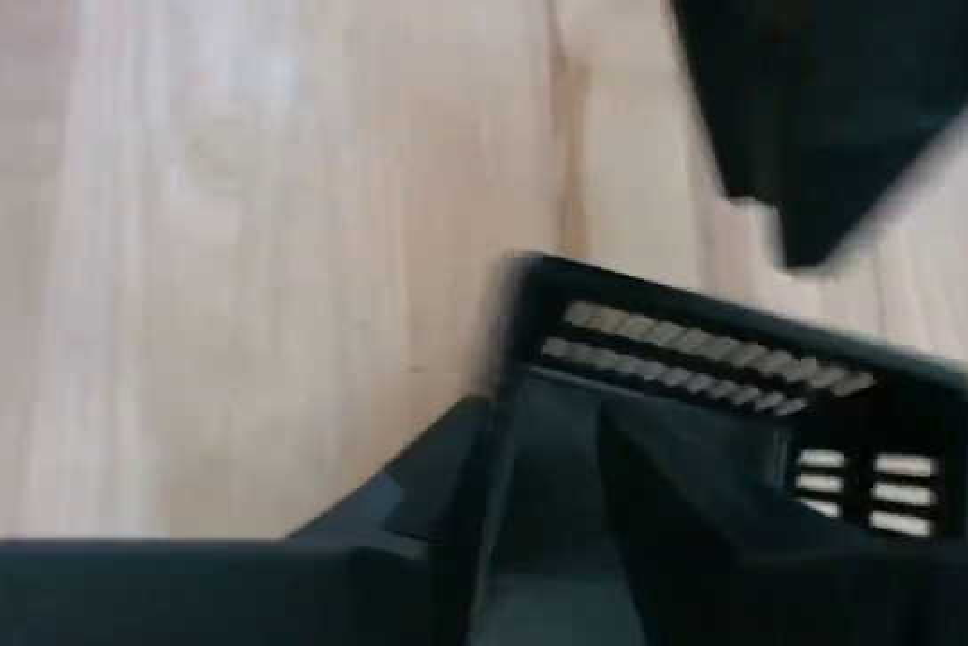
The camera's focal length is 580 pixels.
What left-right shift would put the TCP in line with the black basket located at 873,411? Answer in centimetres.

8.2 right

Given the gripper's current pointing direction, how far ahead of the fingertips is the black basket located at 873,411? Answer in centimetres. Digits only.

2.6

